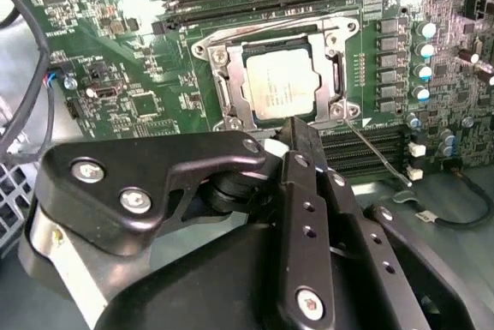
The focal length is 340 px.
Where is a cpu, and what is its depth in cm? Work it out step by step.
Position in the image: (282, 84)
Edges: (243, 91), (317, 77)
Size in pixels = √((317 - 243)² + (91 - 77)²) = 75 px
Actual size ≈ 4.8 cm
Depth = focal length · actual size / size in pixels = 340 · 4.8 / 75 = 21.8 cm
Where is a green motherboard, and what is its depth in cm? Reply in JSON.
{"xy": [111, 59], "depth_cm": 21.2}
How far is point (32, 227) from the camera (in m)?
0.078
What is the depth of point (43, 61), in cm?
19.1
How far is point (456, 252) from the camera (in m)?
0.203
